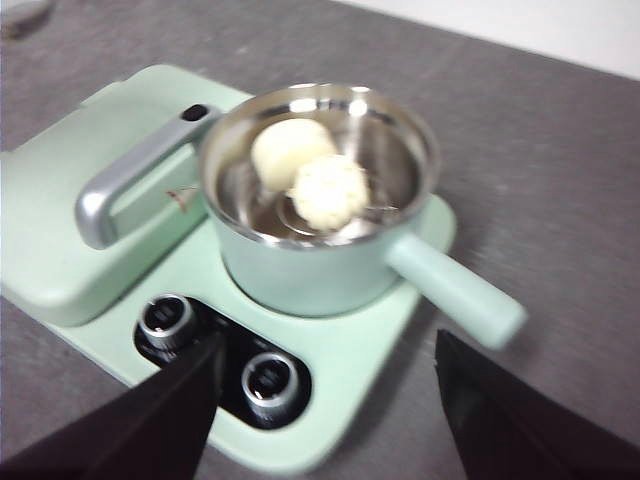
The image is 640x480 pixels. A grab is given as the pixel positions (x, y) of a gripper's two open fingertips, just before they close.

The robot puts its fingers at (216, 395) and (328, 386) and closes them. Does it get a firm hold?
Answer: Yes

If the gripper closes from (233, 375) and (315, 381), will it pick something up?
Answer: Yes

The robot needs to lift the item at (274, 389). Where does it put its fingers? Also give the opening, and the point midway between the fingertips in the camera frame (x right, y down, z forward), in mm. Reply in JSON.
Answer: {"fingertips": [[208, 386], [337, 387]], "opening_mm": 81, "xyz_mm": [-34, 93, 283]}

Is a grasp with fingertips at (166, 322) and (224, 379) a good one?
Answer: No

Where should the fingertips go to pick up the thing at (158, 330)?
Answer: [[159, 291], [175, 369]]

